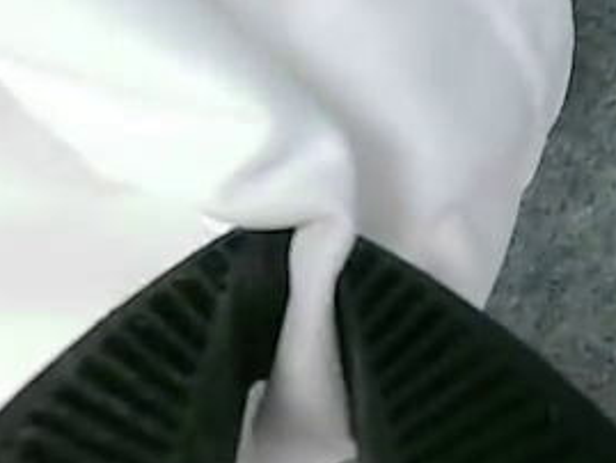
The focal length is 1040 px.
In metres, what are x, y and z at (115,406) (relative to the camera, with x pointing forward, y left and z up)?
(0.102, 0.018, -0.016)

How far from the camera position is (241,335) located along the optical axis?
119 millimetres

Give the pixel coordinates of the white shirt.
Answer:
(58, 30)

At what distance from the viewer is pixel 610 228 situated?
0.191 m

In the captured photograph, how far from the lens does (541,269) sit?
0.195 metres

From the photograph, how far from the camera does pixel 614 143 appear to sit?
18.4cm

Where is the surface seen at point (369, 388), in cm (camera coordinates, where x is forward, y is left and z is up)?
(10.8, -0.6, -1.6)

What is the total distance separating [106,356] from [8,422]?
0.012m

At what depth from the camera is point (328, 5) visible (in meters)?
0.144

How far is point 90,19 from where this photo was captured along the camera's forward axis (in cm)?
13.8

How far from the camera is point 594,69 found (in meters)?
0.178

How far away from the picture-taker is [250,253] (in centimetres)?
12.8
